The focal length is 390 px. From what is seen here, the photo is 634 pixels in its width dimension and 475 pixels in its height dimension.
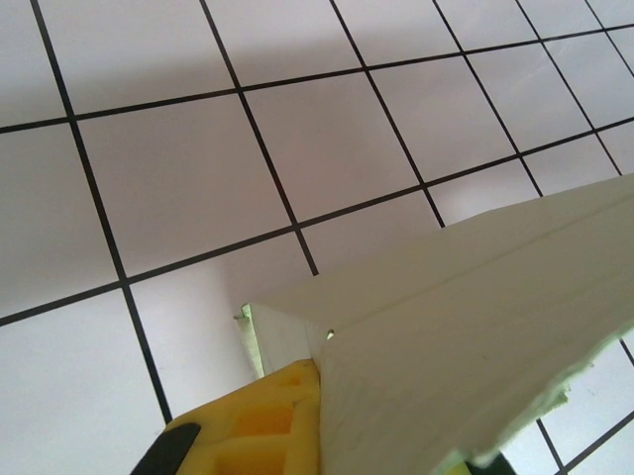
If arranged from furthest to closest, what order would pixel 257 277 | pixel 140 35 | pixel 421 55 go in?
pixel 421 55 > pixel 140 35 > pixel 257 277

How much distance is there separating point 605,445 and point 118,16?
1.381ft

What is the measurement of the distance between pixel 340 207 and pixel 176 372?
13.5cm

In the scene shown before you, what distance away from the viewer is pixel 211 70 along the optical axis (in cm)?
25.6

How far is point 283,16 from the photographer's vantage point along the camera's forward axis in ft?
0.941

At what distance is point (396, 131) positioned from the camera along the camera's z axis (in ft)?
0.934

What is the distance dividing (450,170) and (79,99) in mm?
246

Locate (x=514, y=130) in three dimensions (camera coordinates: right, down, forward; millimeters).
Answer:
(164, -90, 320)

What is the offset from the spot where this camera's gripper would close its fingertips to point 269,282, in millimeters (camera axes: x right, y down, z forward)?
(-27, -10, 130)

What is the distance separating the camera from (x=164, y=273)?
21.0cm

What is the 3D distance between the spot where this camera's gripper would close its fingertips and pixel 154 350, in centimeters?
13.4

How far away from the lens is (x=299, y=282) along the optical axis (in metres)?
0.229

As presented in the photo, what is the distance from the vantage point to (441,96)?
1.011 ft

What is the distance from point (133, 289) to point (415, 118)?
0.739 feet

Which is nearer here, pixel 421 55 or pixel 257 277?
pixel 257 277

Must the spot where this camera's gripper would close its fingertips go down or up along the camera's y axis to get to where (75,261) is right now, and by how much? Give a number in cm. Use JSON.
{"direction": "up", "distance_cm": 2.3}

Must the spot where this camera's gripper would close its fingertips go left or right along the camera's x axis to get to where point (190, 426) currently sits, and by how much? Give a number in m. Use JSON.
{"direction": "left", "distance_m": 0.022}

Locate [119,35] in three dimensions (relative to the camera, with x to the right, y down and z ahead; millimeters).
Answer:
(-123, -129, 244)

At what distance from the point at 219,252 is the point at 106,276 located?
0.059 meters

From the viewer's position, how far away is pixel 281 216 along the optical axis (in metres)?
0.239

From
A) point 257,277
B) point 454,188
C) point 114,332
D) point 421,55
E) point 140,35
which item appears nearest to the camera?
point 114,332

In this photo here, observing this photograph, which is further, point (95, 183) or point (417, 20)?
point (417, 20)

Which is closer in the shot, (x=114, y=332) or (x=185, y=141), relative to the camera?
(x=114, y=332)

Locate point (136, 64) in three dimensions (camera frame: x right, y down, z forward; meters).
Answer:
(-0.111, -0.109, 0.241)

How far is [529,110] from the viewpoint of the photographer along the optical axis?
333 mm

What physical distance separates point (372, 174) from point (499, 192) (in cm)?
10.5

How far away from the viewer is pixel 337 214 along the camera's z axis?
0.250 m
